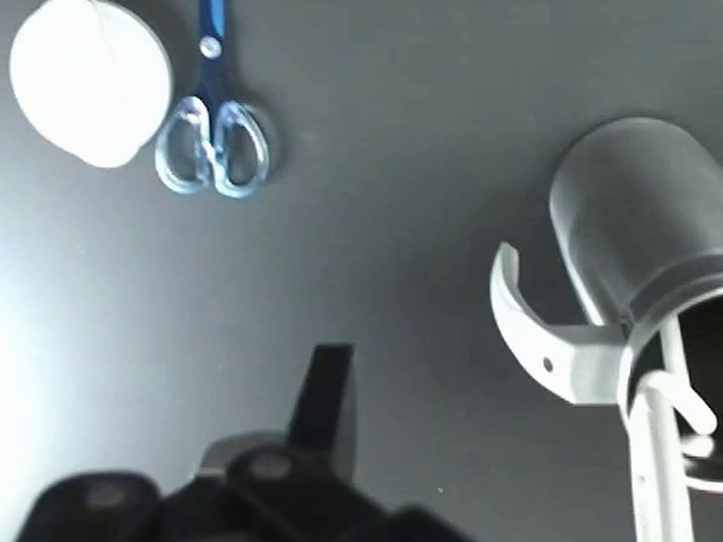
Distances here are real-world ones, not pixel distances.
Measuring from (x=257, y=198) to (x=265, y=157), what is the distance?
0.093ft

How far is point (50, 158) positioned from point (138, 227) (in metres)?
0.06

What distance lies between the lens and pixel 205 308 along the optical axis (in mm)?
585

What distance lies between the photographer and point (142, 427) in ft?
2.05

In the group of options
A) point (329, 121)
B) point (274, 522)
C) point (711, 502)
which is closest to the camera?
point (274, 522)

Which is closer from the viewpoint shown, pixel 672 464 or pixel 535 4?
pixel 672 464

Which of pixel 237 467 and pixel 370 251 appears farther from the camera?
pixel 370 251

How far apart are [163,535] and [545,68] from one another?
43.9cm

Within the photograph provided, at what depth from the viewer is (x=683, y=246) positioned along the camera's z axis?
357mm

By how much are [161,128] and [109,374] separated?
172 mm

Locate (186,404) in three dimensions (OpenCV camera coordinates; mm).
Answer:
(-114, 88, 614)

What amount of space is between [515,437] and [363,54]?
0.26 metres

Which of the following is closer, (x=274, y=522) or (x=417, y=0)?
(x=274, y=522)

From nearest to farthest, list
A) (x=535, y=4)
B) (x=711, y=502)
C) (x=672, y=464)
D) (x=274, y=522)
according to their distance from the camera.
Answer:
(x=274, y=522) < (x=672, y=464) < (x=535, y=4) < (x=711, y=502)

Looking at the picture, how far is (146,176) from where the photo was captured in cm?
55.7

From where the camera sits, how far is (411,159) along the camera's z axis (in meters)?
0.54

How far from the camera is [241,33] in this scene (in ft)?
1.70

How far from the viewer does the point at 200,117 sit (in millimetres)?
533

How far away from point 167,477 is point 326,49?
1.020 ft

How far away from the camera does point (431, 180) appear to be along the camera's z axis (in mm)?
538

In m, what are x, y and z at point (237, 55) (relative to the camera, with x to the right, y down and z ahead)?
(-0.068, -0.121, 0.524)

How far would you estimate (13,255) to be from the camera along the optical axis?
23.05 inches

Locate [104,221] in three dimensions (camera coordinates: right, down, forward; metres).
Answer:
(-0.154, -0.030, 0.570)
